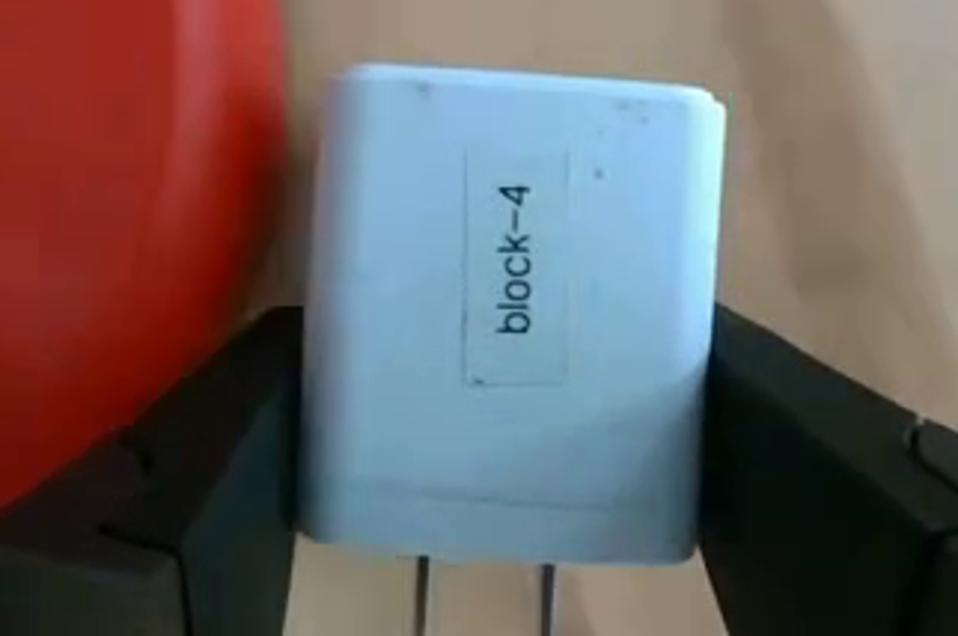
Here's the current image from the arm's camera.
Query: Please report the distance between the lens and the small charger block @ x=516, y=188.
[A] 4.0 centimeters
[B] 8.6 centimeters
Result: B
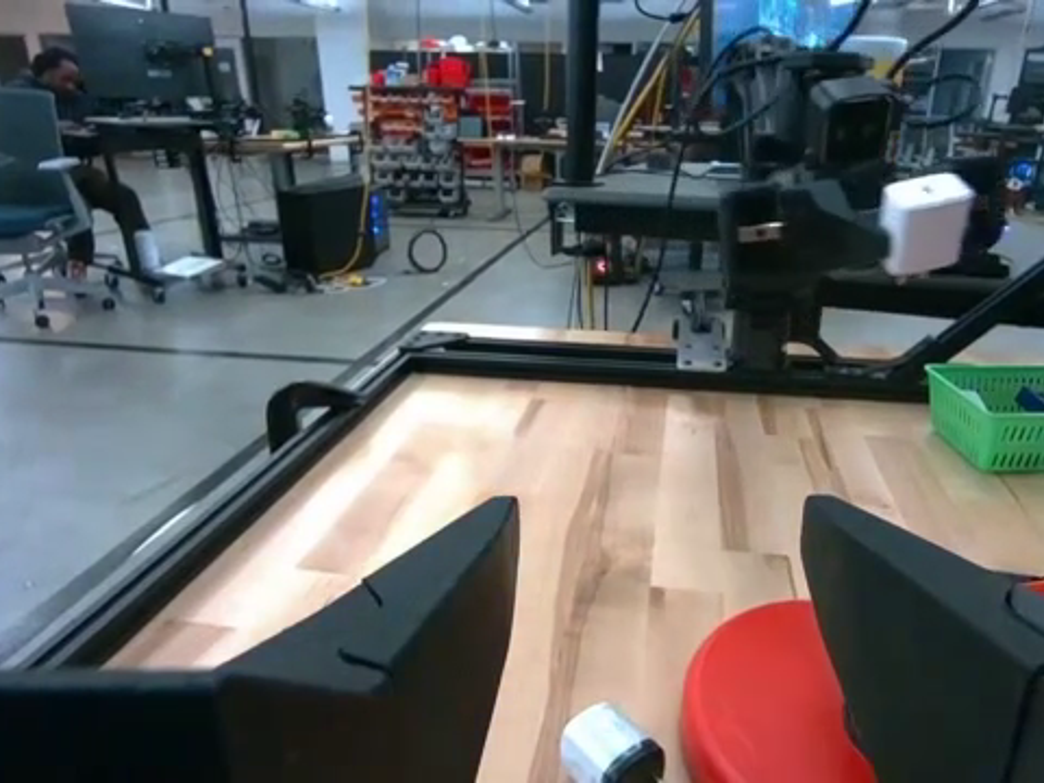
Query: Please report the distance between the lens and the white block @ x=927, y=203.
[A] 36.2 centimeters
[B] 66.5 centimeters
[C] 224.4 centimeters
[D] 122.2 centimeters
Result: A
